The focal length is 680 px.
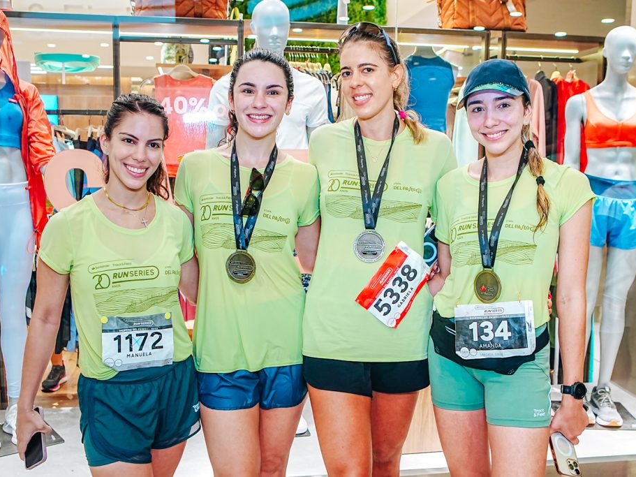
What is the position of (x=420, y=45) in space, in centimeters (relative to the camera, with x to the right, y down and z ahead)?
(49, -93, 325)

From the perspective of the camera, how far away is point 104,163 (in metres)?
2.07

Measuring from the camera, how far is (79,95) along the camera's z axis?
2971mm

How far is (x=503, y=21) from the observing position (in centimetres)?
348

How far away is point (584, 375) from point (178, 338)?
250cm

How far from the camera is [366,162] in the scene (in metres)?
2.20

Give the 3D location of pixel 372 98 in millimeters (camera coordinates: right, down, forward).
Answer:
(174, -446, 2156)

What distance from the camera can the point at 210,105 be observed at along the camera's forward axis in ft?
9.80

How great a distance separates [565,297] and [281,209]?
90cm

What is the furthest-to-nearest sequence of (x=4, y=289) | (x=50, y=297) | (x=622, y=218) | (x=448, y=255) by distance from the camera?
(x=622, y=218) > (x=4, y=289) > (x=448, y=255) > (x=50, y=297)

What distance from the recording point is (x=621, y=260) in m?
3.57

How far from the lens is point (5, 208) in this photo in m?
2.70

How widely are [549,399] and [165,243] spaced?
49.4 inches

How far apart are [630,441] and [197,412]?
2487 mm

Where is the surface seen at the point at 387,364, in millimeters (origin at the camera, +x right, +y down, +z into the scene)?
(220, 400, 2151)

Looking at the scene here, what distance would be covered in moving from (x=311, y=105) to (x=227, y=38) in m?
0.57

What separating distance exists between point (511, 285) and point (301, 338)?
2.22 feet

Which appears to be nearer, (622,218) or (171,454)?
(171,454)

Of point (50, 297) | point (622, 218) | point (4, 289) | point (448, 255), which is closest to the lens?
point (50, 297)

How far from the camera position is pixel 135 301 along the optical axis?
6.37 feet

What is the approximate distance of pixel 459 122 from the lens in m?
3.32

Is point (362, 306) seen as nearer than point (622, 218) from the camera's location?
Yes

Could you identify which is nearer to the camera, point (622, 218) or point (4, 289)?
point (4, 289)
